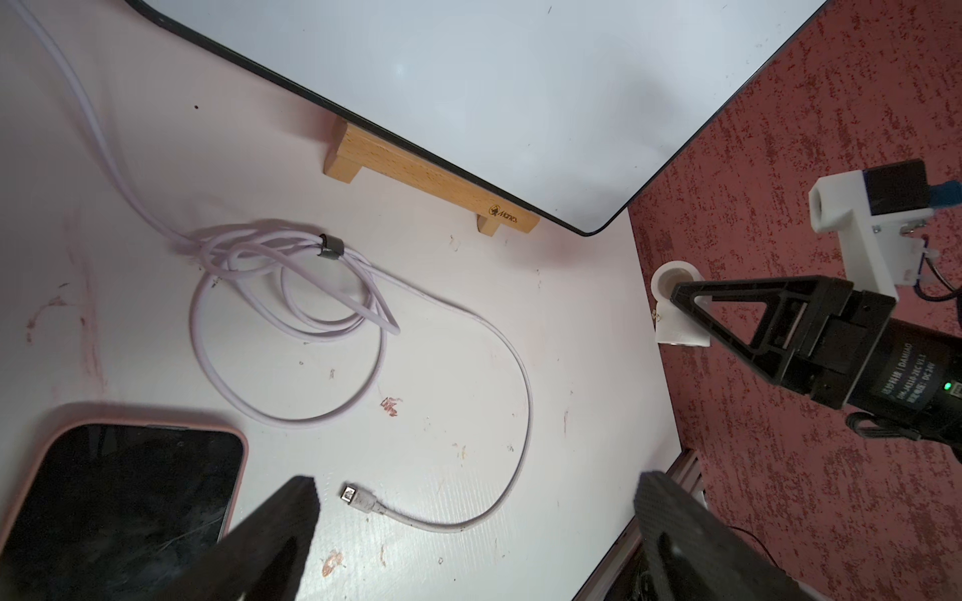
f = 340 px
approach-axis distance from the jaw tips to the wooden stand seen at (x=358, y=148) = 171 millimeters
the wooden stand seen at (x=358, y=148) left/right from fingers = left 76 millimeters
wrist cam up-down from the gripper axis to the phone seen at (x=125, y=506) = down 57 millimeters
up-down alignment to the wooden stand seen at (x=358, y=148), tool frame = up 70 millimeters
the phone seen at (x=125, y=506) offset from the fingertips along pointing direction = 32 millimeters
the phone seen at (x=125, y=506) sideways distance from gripper = left 157 millimeters
